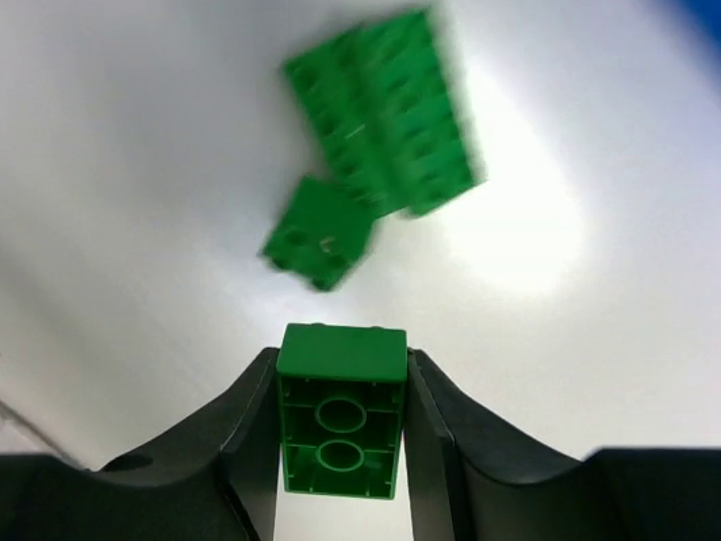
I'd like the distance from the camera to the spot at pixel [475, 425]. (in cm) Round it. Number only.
9
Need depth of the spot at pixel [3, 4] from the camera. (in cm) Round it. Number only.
18
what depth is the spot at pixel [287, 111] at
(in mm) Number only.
192
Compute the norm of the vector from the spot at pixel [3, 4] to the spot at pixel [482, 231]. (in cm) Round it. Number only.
19
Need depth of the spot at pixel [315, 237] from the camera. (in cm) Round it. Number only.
18
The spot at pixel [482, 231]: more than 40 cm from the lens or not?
no
